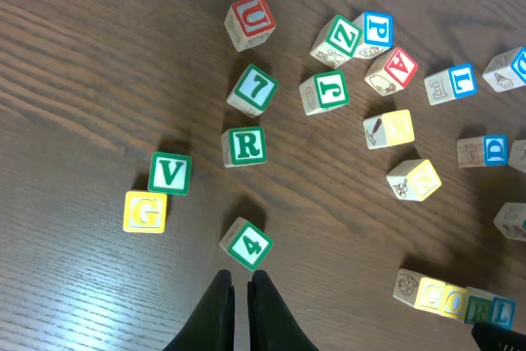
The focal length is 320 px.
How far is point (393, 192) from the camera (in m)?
0.324
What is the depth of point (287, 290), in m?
0.296
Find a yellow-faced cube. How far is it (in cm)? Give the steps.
Pixel: (146, 204)
Endpoints: (123, 211), (165, 213)
Size in pixels = √((165 - 123)² + (213 - 211)²) = 42 px
Physical size ≈ 3.0 cm
Depth = focal length × physical size / size in pixels = 320 × 3.0 / 42 = 22.9 cm
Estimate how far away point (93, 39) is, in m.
0.259
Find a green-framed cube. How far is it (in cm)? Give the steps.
Pixel: (170, 165)
Endpoints: (150, 171), (190, 176)
Size in pixels = √((190 - 150)² + (176 - 171)²) = 40 px
Physical size ≈ 3.0 cm
Depth = focal length × physical size / size in pixels = 320 × 3.0 / 40 = 24.0 cm
